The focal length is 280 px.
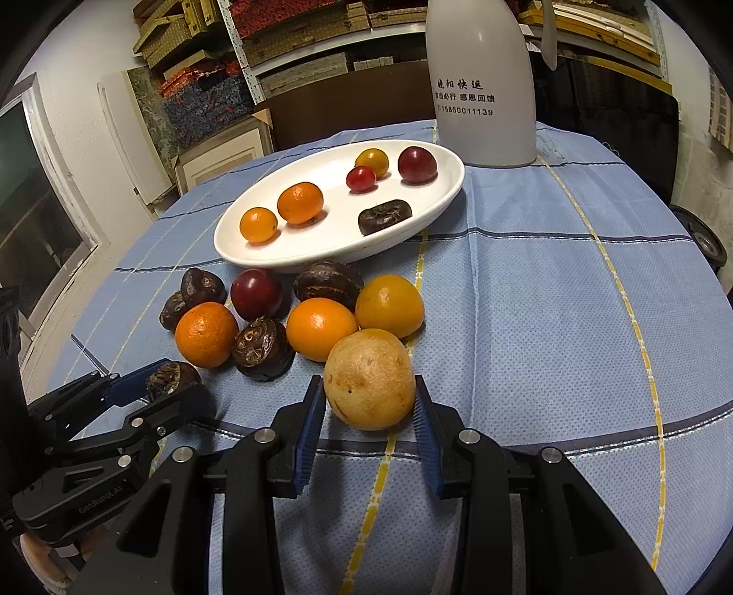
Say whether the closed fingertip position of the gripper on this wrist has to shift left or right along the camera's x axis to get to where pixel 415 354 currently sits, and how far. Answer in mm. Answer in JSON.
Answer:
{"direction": "right", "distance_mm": 25}

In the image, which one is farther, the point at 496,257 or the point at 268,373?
the point at 496,257

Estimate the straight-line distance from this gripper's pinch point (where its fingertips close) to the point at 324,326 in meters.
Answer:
0.041

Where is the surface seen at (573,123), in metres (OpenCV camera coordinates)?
(1.404, -1.292, 1.210)

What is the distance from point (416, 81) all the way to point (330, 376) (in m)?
1.131

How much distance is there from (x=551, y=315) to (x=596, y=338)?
3.4 cm

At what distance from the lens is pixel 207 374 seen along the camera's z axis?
177mm

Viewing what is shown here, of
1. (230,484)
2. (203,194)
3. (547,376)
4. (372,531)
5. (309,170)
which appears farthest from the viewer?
(203,194)

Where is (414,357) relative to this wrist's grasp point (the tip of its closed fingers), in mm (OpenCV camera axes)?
(24, -12, 22)

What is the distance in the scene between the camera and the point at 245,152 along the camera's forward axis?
3.373ft

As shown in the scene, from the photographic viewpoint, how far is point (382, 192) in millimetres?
276

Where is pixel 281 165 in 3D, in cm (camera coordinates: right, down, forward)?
(-16.7, -28.1, 47.0)

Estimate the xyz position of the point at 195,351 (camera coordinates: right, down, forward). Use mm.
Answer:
(-113, 26, 158)

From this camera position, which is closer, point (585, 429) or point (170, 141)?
point (585, 429)

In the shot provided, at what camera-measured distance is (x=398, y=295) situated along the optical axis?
0.474ft

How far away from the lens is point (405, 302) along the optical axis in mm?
144

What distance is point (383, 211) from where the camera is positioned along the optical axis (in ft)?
0.645

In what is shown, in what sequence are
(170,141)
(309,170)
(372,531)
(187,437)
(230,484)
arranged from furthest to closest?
(170,141) > (309,170) > (187,437) > (372,531) > (230,484)

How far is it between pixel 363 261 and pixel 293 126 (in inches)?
43.34

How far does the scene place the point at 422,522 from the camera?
95mm

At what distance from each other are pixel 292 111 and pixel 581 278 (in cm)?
121.1

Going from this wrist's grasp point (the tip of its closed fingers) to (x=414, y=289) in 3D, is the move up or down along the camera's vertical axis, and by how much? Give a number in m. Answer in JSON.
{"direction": "up", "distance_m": 0.048}

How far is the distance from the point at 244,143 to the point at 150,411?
128.4 cm

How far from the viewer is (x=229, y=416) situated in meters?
0.152

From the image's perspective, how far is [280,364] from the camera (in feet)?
0.518

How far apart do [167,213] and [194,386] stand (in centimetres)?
60.9
